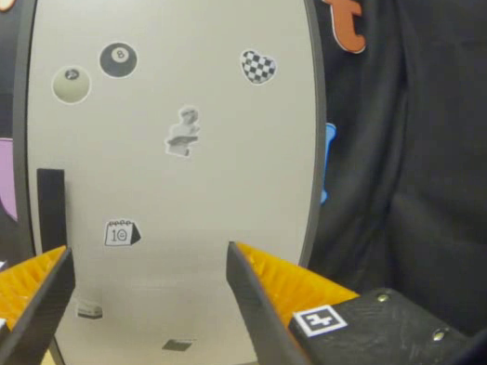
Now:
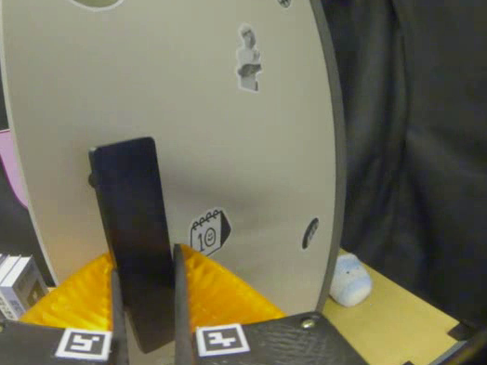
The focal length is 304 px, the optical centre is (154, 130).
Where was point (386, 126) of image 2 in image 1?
[373, 185]
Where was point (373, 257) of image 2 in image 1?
hidden
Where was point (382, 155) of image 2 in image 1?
[364, 213]
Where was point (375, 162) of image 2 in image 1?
[356, 219]
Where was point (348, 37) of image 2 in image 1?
[353, 94]
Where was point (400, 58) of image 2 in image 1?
[401, 119]
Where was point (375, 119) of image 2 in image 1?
[364, 177]
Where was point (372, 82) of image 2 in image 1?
[367, 141]
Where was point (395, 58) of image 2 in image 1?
[396, 120]
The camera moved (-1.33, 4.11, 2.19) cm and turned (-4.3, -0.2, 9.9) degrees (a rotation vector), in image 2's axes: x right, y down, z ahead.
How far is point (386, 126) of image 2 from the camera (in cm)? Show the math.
Same point in image 1: (373, 185)
Lens distortion: too large to triangulate
Estimated depth: about 86.8 cm
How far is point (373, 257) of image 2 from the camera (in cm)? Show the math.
Same point in image 1: hidden, so can't triangulate
Estimated depth: about 96.4 cm
